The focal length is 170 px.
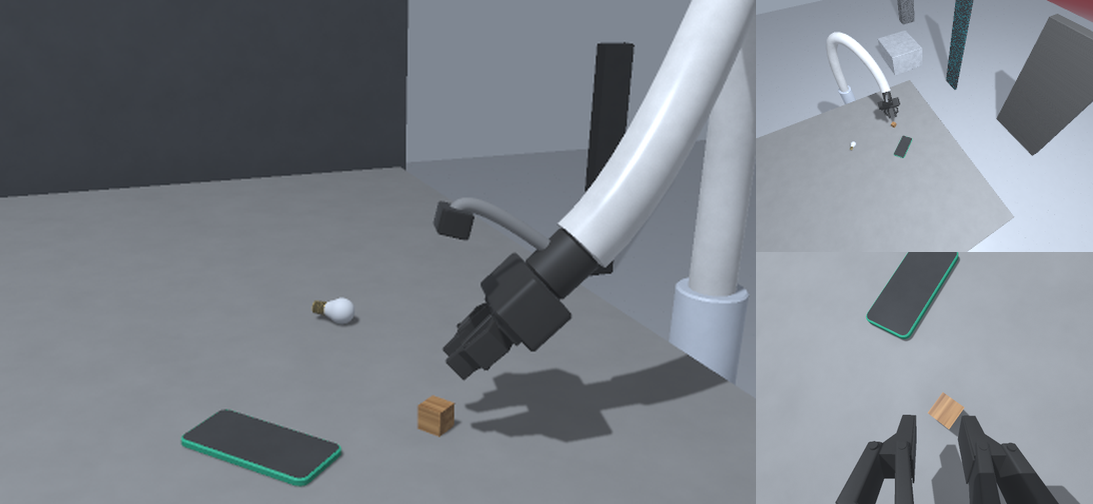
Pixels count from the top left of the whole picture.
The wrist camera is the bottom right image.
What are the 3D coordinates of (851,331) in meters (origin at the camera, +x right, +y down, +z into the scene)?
(-0.098, -0.063, 0.231)

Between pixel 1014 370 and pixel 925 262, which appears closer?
pixel 1014 370

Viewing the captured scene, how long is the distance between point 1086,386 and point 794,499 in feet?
1.106

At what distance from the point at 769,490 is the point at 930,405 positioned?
21.1 cm

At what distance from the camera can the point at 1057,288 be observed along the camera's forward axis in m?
0.202

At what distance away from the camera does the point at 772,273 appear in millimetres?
280

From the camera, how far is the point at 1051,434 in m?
0.168

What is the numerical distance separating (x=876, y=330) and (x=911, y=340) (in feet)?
0.165

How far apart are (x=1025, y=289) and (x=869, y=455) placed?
0.795ft

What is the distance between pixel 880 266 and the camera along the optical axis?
0.249 metres

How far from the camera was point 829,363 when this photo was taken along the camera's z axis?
0.738ft

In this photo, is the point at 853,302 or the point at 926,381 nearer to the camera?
the point at 926,381

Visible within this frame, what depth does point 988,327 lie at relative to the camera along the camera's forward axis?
0.203 m

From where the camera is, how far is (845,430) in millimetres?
201

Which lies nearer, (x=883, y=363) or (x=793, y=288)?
(x=883, y=363)

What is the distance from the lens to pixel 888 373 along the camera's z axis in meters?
0.209

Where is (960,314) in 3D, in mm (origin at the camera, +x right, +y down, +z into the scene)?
(45, -79, 213)
